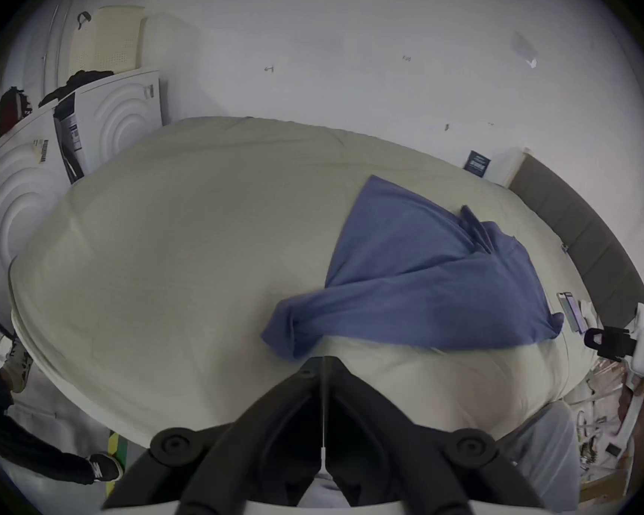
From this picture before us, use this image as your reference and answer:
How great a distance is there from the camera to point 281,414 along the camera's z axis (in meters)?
0.06

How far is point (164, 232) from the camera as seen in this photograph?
0.905 ft

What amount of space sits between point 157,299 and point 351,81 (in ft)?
3.84

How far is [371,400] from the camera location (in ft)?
0.22

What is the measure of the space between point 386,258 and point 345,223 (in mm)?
92

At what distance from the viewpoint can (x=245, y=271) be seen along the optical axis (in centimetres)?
25.6

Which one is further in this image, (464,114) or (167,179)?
(464,114)

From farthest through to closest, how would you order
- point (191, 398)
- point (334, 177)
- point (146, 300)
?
point (334, 177), point (146, 300), point (191, 398)

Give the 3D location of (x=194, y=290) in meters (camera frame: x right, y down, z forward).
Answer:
(-0.155, 0.039, 0.225)

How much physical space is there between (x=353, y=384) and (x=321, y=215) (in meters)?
0.30

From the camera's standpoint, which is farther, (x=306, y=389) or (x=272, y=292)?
(x=272, y=292)

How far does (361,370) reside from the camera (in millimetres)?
198

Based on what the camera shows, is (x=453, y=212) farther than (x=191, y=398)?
Yes

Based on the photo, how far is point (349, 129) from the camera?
100.3 cm

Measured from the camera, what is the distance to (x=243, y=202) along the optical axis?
350 millimetres

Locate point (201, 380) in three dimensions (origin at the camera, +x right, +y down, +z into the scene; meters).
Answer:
(-0.119, 0.120, 0.164)

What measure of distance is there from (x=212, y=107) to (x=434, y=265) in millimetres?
1312

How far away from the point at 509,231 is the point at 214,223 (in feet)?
2.62

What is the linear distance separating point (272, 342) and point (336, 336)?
6.9 cm

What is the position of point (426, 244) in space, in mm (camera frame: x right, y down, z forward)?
(178, -23, 334)

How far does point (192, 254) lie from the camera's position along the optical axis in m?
0.26

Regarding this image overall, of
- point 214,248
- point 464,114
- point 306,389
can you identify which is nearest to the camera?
point 306,389

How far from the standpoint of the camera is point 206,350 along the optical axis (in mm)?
184
